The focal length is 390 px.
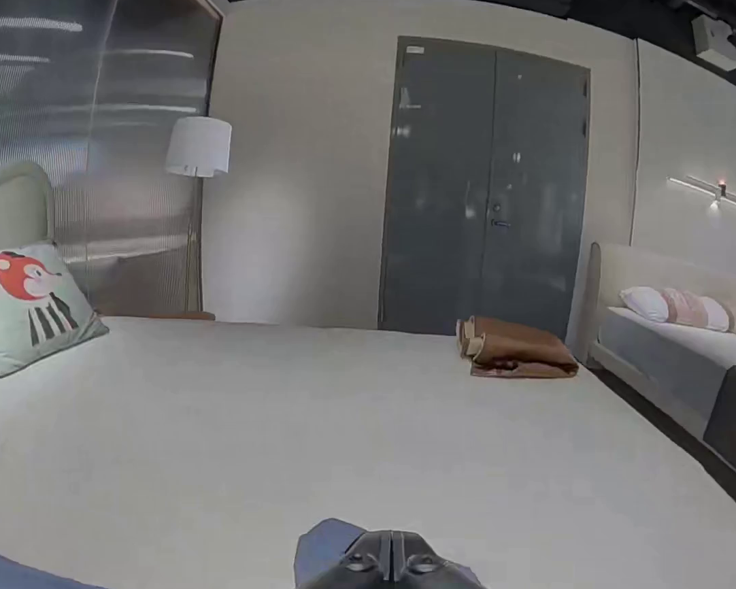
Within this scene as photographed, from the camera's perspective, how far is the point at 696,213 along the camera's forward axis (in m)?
2.42

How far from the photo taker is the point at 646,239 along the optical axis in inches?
99.17

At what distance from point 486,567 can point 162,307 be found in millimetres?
2523

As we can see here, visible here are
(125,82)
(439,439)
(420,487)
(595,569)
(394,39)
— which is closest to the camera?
(595,569)

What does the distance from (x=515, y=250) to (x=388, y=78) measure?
1.55 metres

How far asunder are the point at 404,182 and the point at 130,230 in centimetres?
178.5

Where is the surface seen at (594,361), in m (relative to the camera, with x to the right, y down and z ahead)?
(1.610, 0.427, 2.416)

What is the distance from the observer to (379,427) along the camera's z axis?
573mm

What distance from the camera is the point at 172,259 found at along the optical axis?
2430mm

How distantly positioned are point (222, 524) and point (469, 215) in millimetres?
2606

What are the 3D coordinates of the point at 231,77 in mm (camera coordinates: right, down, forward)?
(-1056, -1706, 2641)

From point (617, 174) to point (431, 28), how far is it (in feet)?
5.75

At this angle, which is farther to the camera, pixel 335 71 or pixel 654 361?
pixel 335 71

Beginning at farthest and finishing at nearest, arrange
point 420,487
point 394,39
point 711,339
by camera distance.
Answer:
point 394,39
point 711,339
point 420,487

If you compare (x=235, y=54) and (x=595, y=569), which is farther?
(x=235, y=54)

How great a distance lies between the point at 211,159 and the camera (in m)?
2.01

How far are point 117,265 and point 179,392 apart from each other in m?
1.64

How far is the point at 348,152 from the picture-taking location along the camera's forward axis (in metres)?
2.66

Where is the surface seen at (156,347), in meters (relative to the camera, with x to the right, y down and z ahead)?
(-0.569, 0.120, 0.942)

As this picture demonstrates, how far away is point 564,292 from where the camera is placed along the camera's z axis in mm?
2673

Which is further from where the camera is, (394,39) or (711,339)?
(394,39)

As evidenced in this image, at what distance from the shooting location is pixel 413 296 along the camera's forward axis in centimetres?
277.9

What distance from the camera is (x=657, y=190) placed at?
8.041 ft
